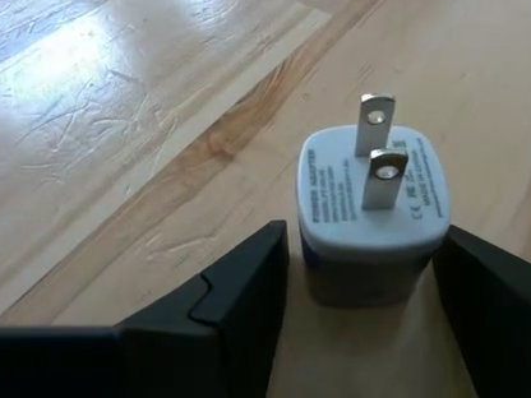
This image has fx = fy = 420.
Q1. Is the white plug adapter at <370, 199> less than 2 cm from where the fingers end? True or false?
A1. False

